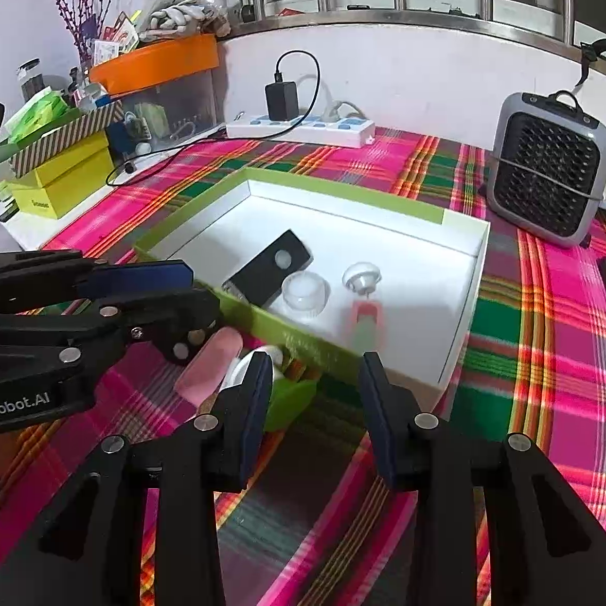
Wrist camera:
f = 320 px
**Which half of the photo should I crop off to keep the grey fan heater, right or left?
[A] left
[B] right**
A

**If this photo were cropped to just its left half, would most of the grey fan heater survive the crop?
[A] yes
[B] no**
B

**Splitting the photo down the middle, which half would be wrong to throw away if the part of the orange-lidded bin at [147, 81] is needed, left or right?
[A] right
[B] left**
B

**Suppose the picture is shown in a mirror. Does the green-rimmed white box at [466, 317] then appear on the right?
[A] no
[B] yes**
A

